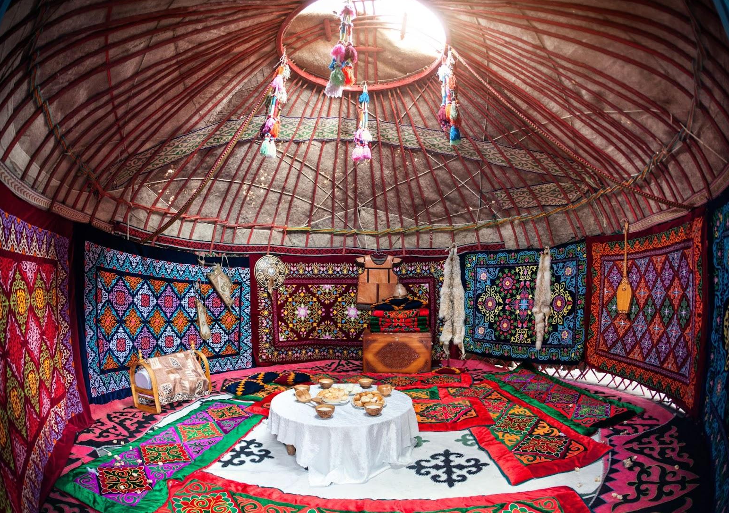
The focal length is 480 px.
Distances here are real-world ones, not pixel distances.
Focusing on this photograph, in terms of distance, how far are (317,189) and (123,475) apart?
162 inches

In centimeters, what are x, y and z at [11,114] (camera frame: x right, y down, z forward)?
(-220, -89, 305)

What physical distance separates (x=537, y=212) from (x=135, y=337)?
15.8 feet

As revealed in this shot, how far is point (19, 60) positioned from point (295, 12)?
1716 mm

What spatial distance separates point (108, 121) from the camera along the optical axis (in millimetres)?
4038

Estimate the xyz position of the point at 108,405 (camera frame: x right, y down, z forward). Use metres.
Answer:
(-2.38, 1.39, 4.54)

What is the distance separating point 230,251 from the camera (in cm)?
632

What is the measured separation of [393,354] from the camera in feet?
19.6

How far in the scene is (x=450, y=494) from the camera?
2892 millimetres

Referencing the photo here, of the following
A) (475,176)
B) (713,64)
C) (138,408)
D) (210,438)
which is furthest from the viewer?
(475,176)

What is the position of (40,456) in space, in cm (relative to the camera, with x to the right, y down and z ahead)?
(-200, 123, 301)

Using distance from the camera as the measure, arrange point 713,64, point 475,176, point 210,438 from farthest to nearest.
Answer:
point 475,176 > point 210,438 > point 713,64

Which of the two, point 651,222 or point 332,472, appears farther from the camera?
point 651,222

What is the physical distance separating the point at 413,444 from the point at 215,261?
3.73 metres

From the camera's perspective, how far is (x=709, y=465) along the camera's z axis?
2.92 metres

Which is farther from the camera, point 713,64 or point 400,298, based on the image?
point 400,298

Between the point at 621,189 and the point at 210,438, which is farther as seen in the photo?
the point at 621,189

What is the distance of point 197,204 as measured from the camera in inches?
236

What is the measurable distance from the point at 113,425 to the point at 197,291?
2109 millimetres

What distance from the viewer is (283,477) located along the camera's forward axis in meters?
3.13

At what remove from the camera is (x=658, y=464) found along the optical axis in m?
3.12

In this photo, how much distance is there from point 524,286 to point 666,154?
2.55m

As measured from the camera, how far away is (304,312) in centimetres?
667
